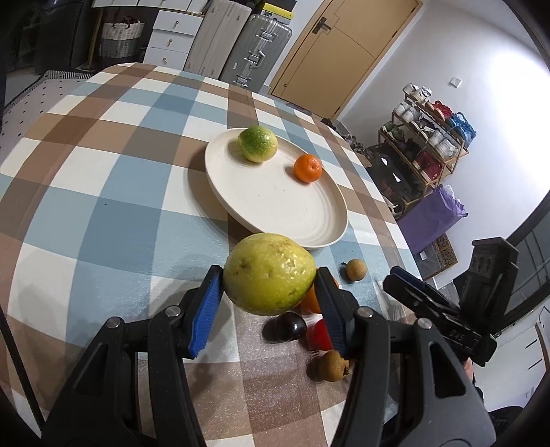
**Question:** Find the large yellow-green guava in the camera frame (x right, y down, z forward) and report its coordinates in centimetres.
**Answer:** 0.1, 2.8, 9.8

